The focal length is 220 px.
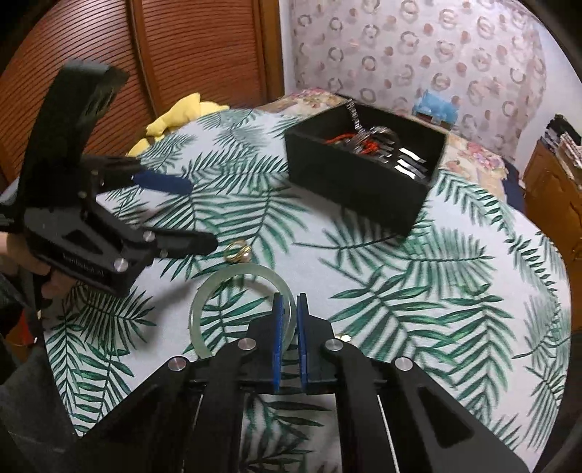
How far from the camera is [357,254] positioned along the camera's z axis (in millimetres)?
163

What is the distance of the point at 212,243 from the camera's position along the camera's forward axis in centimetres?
14.2

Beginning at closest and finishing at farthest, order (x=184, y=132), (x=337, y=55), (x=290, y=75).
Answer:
(x=184, y=132) < (x=337, y=55) < (x=290, y=75)

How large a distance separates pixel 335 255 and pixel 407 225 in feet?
0.203

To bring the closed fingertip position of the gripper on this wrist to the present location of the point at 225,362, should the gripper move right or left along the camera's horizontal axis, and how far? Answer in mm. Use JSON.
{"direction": "left", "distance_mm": 23}

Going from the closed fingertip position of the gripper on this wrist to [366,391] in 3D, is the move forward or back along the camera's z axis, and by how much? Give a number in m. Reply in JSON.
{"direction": "back", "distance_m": 0.074}

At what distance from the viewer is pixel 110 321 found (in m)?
0.139

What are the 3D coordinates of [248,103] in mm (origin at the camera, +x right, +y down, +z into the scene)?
(-238, -820, 1098)

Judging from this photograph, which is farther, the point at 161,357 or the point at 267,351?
the point at 161,357

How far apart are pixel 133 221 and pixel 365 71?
6.802 feet

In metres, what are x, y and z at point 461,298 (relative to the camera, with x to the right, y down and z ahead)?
(0.131, 0.040, 0.131)

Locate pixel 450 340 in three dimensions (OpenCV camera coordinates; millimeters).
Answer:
(110, 65, 115)

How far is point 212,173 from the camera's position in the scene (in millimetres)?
243

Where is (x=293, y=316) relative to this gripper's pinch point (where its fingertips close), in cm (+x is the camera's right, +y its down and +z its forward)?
(0.1, 0.8, 0.7)

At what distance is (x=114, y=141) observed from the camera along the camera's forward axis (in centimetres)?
62.7

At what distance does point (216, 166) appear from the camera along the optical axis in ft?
0.827

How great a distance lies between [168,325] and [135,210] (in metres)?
0.161

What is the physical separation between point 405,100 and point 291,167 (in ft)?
6.369

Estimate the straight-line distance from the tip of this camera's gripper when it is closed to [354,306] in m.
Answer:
0.043

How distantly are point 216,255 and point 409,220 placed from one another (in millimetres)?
152

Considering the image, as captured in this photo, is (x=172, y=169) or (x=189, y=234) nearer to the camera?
(x=189, y=234)

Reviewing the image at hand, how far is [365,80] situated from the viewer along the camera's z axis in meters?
1.485

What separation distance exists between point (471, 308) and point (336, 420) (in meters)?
0.127

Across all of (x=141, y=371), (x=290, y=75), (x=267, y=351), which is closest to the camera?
(x=267, y=351)

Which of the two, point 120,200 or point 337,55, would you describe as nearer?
point 120,200

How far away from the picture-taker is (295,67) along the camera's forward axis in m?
1.721

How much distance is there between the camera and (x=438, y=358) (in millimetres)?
109
